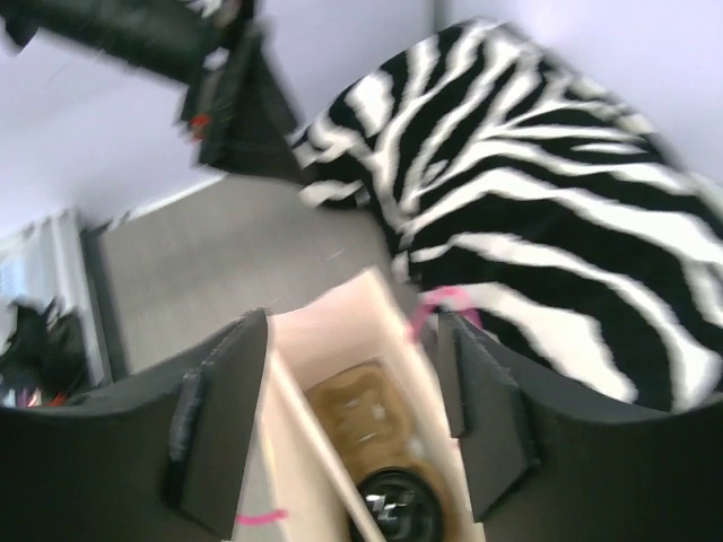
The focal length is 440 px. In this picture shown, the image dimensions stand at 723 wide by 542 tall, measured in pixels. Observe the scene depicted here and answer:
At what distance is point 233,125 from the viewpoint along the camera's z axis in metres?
0.291

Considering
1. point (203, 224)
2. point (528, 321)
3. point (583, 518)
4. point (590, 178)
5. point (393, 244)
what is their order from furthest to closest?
point (203, 224) → point (393, 244) → point (590, 178) → point (528, 321) → point (583, 518)

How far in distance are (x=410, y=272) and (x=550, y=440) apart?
0.541m

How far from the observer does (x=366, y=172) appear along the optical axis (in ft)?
1.943

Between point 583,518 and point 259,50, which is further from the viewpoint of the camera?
point 259,50

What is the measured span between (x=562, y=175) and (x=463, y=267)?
0.143m

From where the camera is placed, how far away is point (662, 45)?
465 millimetres

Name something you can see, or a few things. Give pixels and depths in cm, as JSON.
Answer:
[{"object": "takeout coffee", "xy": [395, 510], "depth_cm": 41.0}, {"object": "brown cardboard carrier", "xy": [356, 412], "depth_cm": 54.4}]

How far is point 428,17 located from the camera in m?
0.786

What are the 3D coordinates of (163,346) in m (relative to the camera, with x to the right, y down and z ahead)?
(-0.280, 0.106, 0.616)

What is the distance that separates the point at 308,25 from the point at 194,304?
47.2cm

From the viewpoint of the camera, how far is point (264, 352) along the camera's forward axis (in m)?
0.146

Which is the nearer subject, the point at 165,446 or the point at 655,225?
the point at 165,446

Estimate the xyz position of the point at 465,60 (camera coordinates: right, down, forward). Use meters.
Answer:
(0.138, -0.282, 0.590)

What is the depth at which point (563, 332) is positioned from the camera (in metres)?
0.416

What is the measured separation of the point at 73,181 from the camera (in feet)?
2.389

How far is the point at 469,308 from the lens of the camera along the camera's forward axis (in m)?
0.475

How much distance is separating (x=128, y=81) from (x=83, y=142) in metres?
0.128
